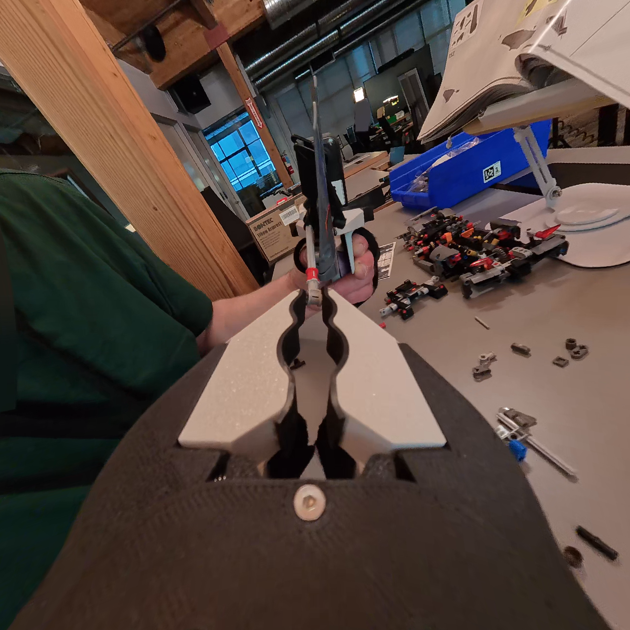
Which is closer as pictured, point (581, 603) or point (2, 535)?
point (581, 603)

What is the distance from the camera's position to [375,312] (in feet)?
1.397

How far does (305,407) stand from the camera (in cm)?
32.9

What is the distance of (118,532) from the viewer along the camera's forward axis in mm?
48

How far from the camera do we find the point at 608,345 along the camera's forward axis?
0.760ft

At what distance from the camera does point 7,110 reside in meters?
2.410

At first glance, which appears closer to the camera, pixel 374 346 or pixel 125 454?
pixel 125 454

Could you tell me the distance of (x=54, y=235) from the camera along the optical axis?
0.295m

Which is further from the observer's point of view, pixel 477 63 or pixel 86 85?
pixel 86 85

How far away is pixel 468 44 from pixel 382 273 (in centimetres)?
38.5

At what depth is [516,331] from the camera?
28.5 centimetres

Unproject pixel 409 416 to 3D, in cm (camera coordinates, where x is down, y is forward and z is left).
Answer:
(2.7, 7.0, -2.5)

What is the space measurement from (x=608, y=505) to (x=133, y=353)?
0.425 metres

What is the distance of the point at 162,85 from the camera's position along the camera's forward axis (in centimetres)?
439.5

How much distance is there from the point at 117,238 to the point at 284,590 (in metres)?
0.436

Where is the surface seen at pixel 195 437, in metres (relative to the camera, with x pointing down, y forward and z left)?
(0.029, 0.064, 0.029)

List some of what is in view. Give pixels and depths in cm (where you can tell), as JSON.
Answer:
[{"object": "grey table", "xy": [512, 325], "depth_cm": 29.1}, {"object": "part-built car chassis", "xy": [485, 253]}, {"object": "blue bin", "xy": [460, 176], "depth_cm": 59.3}, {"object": "small black sub-assembly", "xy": [412, 294], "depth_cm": 38.1}, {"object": "panel", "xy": [322, 204], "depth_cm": 14.8}, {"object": "stand", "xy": [537, 160], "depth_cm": 40.3}]

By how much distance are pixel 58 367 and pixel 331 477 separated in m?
0.278
